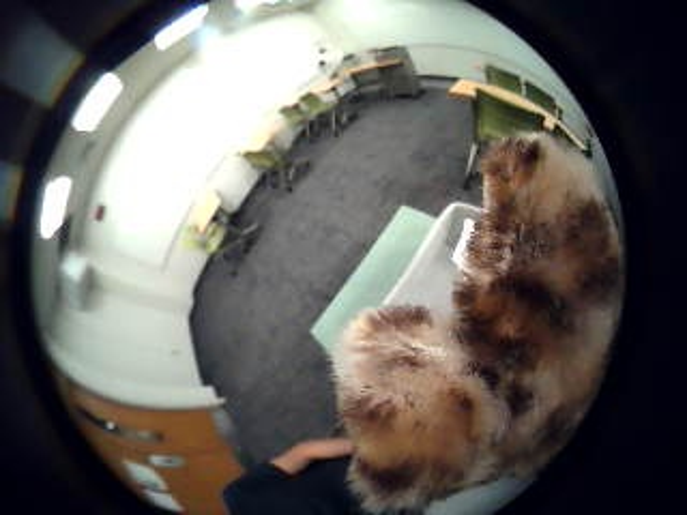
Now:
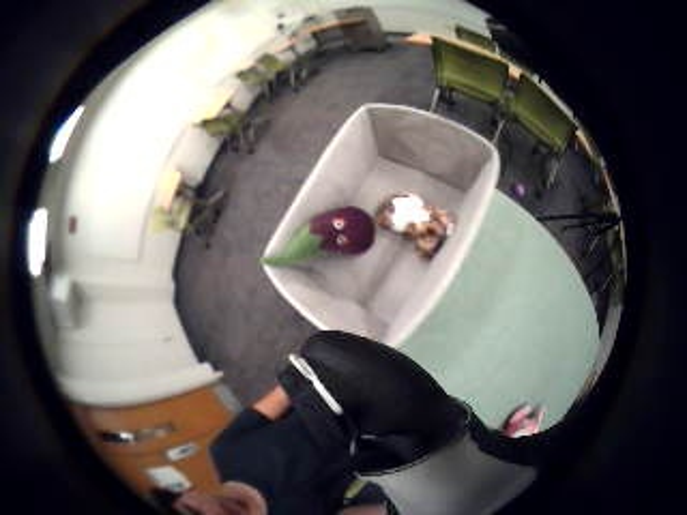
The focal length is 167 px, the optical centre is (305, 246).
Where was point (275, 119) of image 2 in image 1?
[315, 161]
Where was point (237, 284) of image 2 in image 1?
[258, 318]
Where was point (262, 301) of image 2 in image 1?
[282, 341]
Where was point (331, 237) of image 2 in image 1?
moved
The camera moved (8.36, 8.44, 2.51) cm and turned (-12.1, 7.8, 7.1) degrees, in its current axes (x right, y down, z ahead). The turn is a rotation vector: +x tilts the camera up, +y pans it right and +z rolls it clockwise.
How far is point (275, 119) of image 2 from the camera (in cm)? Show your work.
Match in image 1: (315, 161)
Lens distortion: too large to triangulate
Depth ≈ 182.9 cm
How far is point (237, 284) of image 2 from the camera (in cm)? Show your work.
Match in image 1: (258, 318)
Lens distortion: small
Without the rotation = (258, 318) rotated by (12.1, -7.8, -7.1) degrees = (244, 288)
Parallax in x = 244 − 237 = 7 px, too small to triangulate
Depth ≈ 172.7 cm
